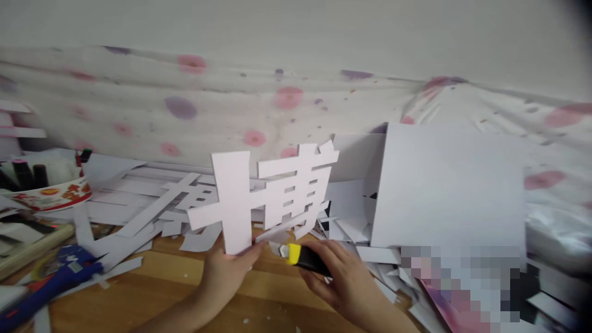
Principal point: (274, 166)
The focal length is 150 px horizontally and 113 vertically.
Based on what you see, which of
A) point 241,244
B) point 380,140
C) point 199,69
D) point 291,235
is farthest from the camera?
point 380,140

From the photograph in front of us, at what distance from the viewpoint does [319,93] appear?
38.2 centimetres

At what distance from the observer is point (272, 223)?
0.245 meters

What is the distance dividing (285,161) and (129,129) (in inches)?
24.80

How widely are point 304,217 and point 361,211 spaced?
25.0cm

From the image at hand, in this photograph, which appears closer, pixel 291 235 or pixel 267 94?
pixel 291 235

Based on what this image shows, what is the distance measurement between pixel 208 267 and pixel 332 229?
32.4cm

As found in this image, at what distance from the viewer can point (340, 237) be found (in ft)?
1.257

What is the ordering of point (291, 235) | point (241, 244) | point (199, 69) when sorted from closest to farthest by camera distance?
point (241, 244)
point (291, 235)
point (199, 69)

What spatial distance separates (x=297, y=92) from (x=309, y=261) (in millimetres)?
470

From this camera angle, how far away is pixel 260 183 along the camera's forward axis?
0.193 meters

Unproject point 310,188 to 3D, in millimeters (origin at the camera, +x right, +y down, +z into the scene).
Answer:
(68, 56, 280)

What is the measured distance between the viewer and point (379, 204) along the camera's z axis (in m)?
0.382

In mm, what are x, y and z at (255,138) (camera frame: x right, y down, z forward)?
(-63, -120, 485)

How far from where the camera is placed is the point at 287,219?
271mm

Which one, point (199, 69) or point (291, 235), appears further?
point (199, 69)

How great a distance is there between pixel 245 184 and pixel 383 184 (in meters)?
0.384

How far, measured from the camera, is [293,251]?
0.672ft

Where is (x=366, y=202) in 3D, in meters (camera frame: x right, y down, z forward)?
(0.299, 0.157, 0.480)

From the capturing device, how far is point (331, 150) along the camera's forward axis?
27.6 cm

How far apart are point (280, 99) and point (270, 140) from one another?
0.512 feet

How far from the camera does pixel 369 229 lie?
399 mm
